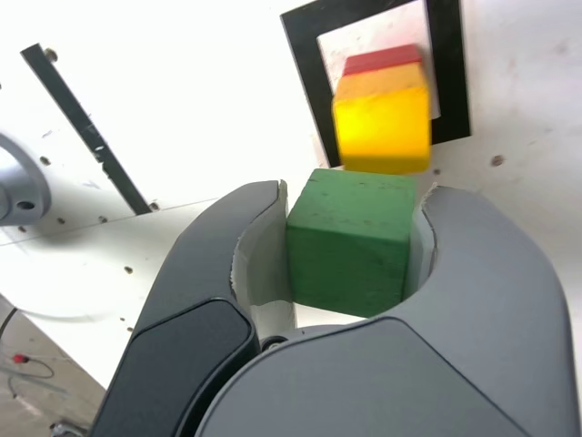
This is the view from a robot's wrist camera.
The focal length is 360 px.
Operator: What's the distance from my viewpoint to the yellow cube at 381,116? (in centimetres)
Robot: 15.4
